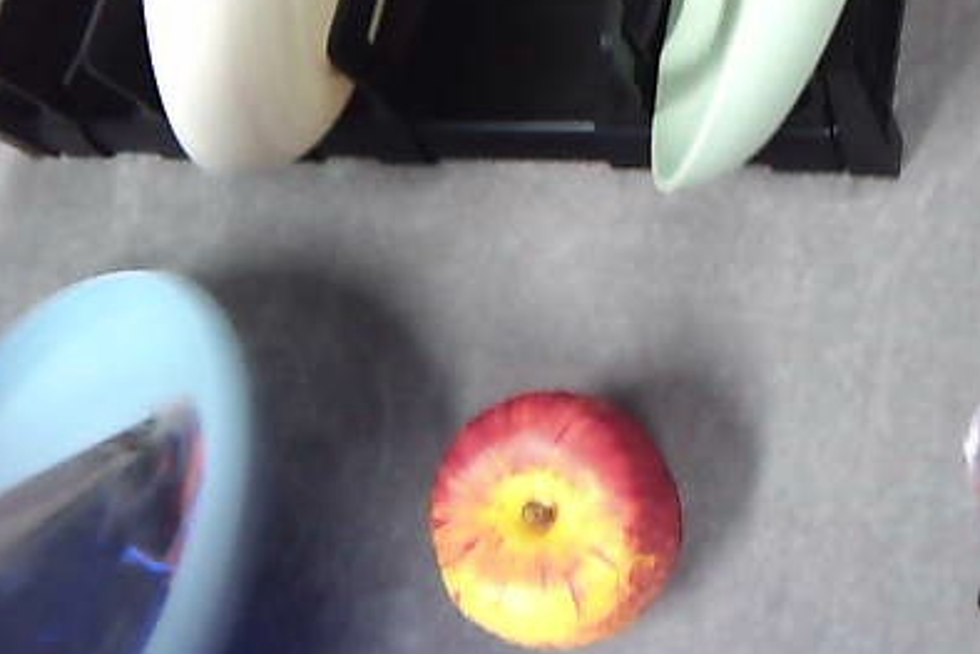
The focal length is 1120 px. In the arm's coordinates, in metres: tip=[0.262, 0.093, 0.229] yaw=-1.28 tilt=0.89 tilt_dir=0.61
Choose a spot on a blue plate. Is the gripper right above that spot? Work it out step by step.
Blue plate: at (73, 369)
Where the gripper would land: (870, 640)
Offset right in the picture ≈ -0.301 m
Offset up in the picture ≈ 0.110 m
Picture right, in the arm's axes = (cos(yaw), sin(yaw)) = (cos(-1.28), sin(-1.28)) = (0.287, -0.958)
Picture up, in the arm's axes = (-sin(yaw), cos(yaw)) = (0.958, 0.287)
Move = offset right · picture right + offset up · picture up = -0.301 · (0.287, -0.958) + 0.110 · (0.958, 0.287) = (0.019, 0.320) m
Goal = tip + move = (0.262, 0.093) + (0.019, 0.320) = (0.281, 0.413) m
Distance to move = √(0.019² + 0.320²) = 0.321 m
Lined up (within 0.02 m)? 0.321 ≥ 0.02, so no
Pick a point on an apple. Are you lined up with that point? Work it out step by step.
Apple: at (555, 515)
Where the gripper would land: (870, 640)
Offset right in the picture ≈ -0.073 m
Offset up in the picture ≈ 0.028 m
Picture right, in the arm's axes = (cos(yaw), sin(yaw)) = (cos(-1.28), sin(-1.28)) = (0.287, -0.958)
Picture up, in the arm's axes = (-sin(yaw), cos(yaw)) = (0.958, 0.287)
Move = offset right · picture right + offset up · picture up = -0.073 · (0.287, -0.958) + 0.028 · (0.958, 0.287) = (0.006, 0.078) m
Goal = tip + move = (0.262, 0.093) + (0.006, 0.078) = (0.268, 0.171) m
Distance to move = √(0.006² + 0.078²) = 0.078 m
Lined up (within 0.02 m)? 0.078 ≥ 0.02, so no
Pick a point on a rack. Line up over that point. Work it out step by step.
Rack: at (501, 28)
Where the gripper would land: (870, 640)
Offset right in the picture ≈ -0.117 m
Offset up in the picture ≈ 0.228 m
Picture right, in the arm's axes = (cos(yaw), sin(yaw)) = (cos(-1.28), sin(-1.28)) = (0.287, -0.958)
Picture up, in the arm's axes = (-sin(yaw), cos(yaw)) = (0.958, 0.287)
Move = offset right · picture right + offset up · picture up = -0.117 · (0.287, -0.958) + 0.228 · (0.958, 0.287) = (0.185, 0.178) m
Goal = tip + move = (0.262, 0.093) + (0.185, 0.178) = (0.447, 0.271) m
Distance to move = √(0.185² + 0.178²) = 0.257 m
Already lined up (within 0.02 m)? 0.257 ≥ 0.02, so no
